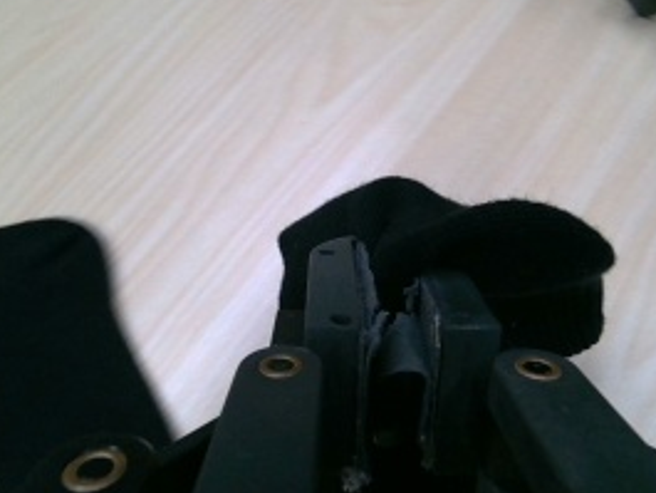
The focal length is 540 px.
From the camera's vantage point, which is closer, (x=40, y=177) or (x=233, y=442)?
(x=233, y=442)

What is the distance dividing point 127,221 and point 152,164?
0.034 m

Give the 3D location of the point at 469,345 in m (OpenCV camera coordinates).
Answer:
(0.021, 0.015, 0.081)

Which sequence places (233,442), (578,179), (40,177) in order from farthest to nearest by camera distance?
1. (40,177)
2. (578,179)
3. (233,442)

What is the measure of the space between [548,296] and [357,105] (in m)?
0.168

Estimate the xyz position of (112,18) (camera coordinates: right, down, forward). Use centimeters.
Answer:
(-13.2, -13.9, 33.1)

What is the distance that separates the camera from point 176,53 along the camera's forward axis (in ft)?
1.018

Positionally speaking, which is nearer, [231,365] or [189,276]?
[231,365]

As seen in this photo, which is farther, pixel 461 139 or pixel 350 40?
pixel 350 40

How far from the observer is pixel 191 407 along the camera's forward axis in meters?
0.214

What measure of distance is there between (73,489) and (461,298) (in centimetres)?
6.2

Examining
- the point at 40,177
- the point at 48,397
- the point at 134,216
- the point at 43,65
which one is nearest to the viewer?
the point at 48,397

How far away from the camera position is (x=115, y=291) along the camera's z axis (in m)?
0.244

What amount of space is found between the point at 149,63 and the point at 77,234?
112mm

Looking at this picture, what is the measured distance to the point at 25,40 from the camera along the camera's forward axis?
1.093 feet

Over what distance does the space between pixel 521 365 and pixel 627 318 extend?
0.522 feet

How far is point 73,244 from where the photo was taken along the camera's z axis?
258mm

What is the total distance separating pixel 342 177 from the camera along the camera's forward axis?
0.838 feet

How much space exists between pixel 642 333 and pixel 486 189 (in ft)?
0.282

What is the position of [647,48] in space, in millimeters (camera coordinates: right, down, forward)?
(160, -99, 268)

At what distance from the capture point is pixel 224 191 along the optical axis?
261 millimetres

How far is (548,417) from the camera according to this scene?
0.212ft

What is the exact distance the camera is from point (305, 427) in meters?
0.063
